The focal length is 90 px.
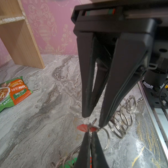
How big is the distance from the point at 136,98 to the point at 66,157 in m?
0.253

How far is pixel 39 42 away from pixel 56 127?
1.964 feet

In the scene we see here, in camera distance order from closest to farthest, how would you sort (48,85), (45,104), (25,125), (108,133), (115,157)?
(115,157) < (108,133) < (25,125) < (45,104) < (48,85)

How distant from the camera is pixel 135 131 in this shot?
228 millimetres

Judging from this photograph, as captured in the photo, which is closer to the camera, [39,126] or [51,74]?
[39,126]

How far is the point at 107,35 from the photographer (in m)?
0.080

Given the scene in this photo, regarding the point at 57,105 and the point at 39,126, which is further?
the point at 57,105

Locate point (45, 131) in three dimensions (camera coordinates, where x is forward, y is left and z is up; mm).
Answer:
(256, 100, -115)

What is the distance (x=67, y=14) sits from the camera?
53.8 cm

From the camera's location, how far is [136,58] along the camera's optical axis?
0.208 ft

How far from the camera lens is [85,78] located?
9.2cm

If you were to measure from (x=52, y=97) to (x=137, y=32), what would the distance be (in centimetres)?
32.6

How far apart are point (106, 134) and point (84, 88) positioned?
18.6cm

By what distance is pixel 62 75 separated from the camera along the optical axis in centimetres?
44.0

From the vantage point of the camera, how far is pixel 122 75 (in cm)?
7.1

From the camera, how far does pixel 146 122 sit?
0.242 metres

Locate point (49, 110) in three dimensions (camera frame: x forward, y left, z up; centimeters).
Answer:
(30.5, 10.6, -7.5)
